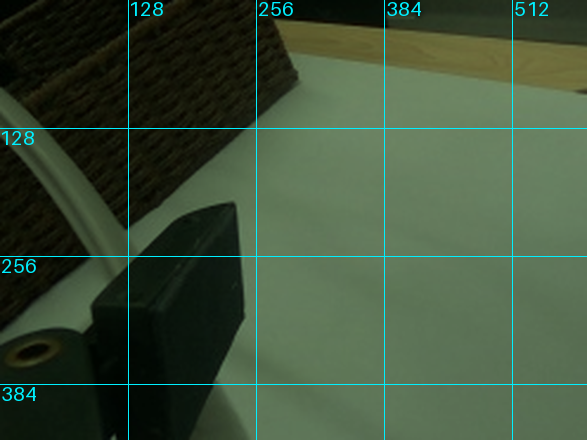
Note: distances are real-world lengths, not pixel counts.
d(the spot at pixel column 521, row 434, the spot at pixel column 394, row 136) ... 243 mm.
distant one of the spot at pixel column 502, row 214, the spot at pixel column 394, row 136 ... The spot at pixel column 394, row 136.
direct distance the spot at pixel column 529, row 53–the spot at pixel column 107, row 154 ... 366 mm.
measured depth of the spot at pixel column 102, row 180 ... 405 mm.
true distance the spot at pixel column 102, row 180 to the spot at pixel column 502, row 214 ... 287 mm.
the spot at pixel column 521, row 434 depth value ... 216 mm.
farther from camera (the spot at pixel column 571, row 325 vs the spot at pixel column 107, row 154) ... The spot at pixel column 107, row 154.
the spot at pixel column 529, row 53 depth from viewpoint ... 440 mm.
